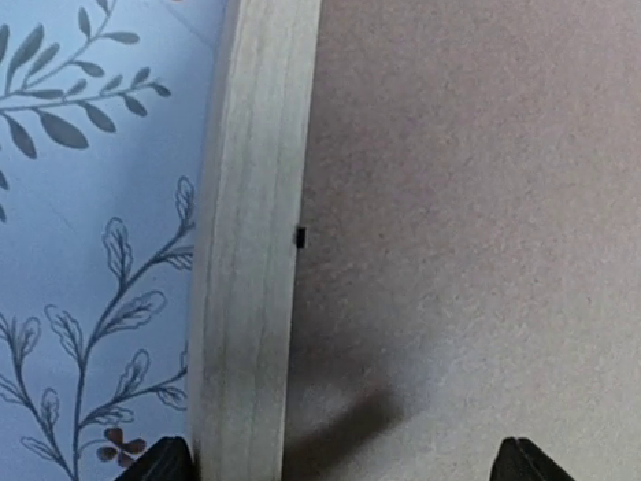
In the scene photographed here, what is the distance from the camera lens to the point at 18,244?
0.309 ft

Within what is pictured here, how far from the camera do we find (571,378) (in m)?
0.158

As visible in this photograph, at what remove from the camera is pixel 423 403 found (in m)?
0.131

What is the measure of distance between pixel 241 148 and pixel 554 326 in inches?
4.98

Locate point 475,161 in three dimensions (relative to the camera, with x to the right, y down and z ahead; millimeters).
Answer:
(47, -24, 136)

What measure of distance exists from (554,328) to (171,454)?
133 millimetres

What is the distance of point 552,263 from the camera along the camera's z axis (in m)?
0.150

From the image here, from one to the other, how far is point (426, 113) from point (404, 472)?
0.354ft

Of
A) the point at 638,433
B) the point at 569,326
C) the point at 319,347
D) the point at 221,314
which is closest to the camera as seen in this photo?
the point at 221,314

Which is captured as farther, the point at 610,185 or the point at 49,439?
the point at 610,185

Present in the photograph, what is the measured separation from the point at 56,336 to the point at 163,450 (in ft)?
0.127

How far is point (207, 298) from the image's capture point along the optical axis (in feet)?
0.302

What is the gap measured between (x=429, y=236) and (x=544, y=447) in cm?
10.2

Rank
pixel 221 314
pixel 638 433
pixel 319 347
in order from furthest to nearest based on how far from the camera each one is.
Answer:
1. pixel 638 433
2. pixel 319 347
3. pixel 221 314

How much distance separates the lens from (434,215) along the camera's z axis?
0.428 feet

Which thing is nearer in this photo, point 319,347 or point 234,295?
point 234,295

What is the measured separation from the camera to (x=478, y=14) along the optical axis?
0.135 metres

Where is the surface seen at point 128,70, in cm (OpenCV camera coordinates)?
(-4.7, -4.1, 10.2)

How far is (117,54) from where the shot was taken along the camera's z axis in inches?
3.97

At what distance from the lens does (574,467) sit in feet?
0.539

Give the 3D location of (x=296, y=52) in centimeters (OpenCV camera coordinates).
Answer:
(-0.6, -4.2, 9.9)

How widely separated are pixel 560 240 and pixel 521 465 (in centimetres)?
9.8

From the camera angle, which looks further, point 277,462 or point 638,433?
point 638,433
